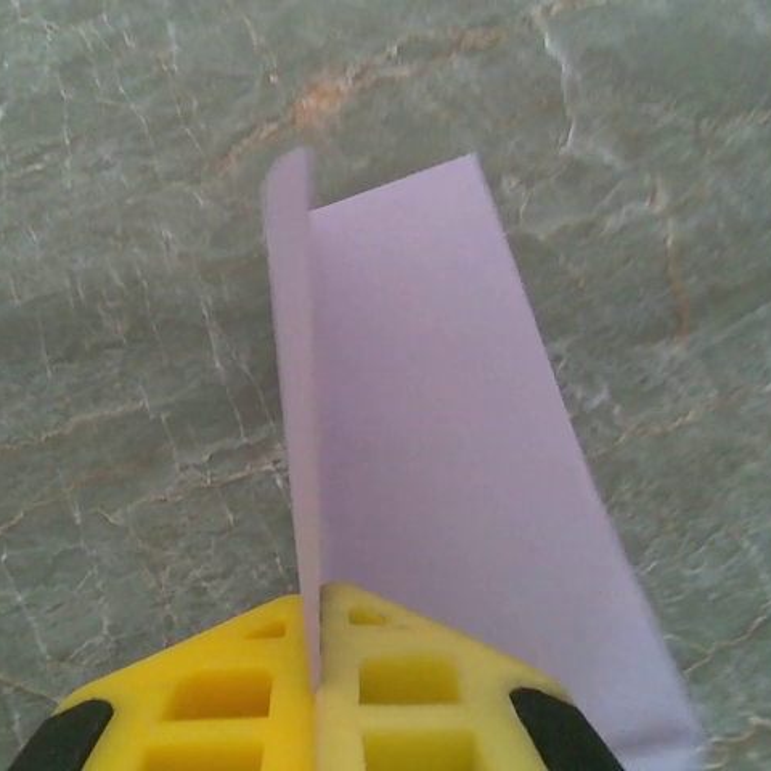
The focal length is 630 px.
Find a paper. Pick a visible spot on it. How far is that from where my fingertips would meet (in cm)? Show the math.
Where the fingertips would meet: pixel (329, 620), depth ≈ 9.4 cm
Paper: pixel (445, 497), depth ≈ 13.0 cm
Forward = object depth − fingertip depth = 13.0 − 9.4 = 3.6 cm
Right of the fingertips ≈ 2.4 cm
Down from the fingertips ≈ -1.2 cm
Total distance = √(forward² + right² + down²) = √(3.6² + 2.4² + (-1.2)²) = 4.5 cm
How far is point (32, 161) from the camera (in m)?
0.155
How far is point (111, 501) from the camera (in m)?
0.131
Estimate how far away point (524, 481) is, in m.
0.130
